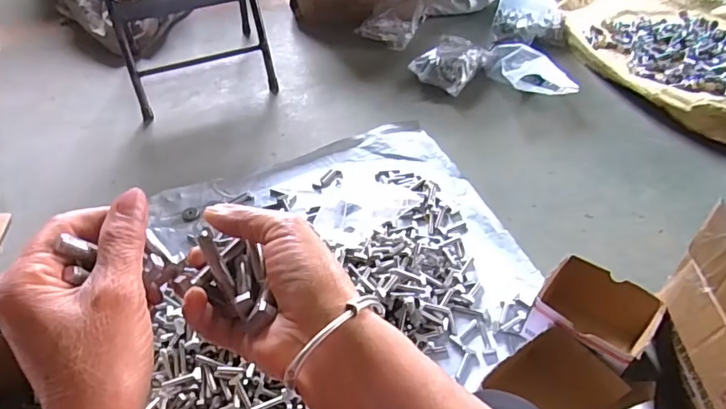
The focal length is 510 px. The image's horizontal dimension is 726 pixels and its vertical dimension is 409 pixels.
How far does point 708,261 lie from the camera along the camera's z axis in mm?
646

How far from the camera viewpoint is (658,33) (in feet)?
4.386

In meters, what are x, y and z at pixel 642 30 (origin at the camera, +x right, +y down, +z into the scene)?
(0.720, -0.446, 1.353)

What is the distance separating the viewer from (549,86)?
46.11 inches

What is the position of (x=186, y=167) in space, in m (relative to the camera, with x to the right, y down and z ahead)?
(-0.387, -0.078, 1.109)

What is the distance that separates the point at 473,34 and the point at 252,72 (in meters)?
0.611

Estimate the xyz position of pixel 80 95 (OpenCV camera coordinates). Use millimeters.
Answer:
(-704, -269, 1261)

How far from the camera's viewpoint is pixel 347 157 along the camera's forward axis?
1.080 m

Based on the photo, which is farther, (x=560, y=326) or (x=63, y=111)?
(x=63, y=111)

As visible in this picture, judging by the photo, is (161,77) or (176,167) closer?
(176,167)

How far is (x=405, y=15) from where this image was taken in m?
1.408

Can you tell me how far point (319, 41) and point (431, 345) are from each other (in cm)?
96.5

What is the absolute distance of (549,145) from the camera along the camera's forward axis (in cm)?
108.9

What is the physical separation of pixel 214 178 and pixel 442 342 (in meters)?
0.584

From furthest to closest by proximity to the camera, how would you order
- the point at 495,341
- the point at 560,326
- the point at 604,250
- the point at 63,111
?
the point at 63,111
the point at 604,250
the point at 495,341
the point at 560,326

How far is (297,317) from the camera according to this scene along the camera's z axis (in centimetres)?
24.2

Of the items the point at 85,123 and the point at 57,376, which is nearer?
the point at 57,376

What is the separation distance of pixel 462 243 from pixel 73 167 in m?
0.848

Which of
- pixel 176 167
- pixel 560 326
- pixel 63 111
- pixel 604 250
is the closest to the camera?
pixel 560 326

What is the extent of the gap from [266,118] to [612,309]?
0.819 metres

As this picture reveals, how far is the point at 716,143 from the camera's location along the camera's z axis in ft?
3.410

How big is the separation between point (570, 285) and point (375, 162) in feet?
1.481

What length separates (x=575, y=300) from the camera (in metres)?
0.800
